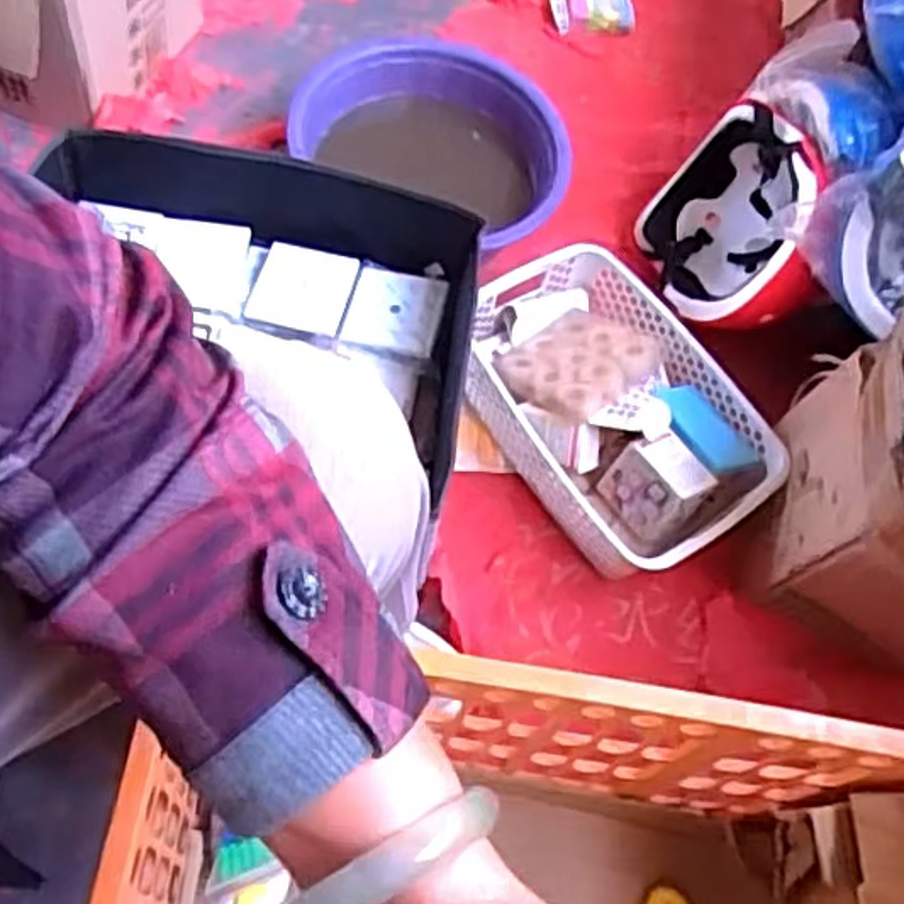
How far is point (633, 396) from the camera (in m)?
0.85
